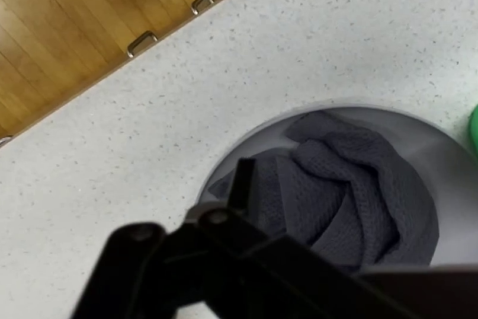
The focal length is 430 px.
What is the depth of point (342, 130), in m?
0.325
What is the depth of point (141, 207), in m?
0.381
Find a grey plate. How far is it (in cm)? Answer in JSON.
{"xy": [451, 172], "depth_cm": 36.1}
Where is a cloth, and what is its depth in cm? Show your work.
Location: (343, 197)
Edges: (257, 154), (438, 235)
Apparent size = √((438 - 257)² + (235 - 154)²) = 198 px
True size ≈ 15.9 cm
Distance = focal length · true size / apparent size = 430 · 15.9 / 198 = 34.5 cm
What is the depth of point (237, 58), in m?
0.322
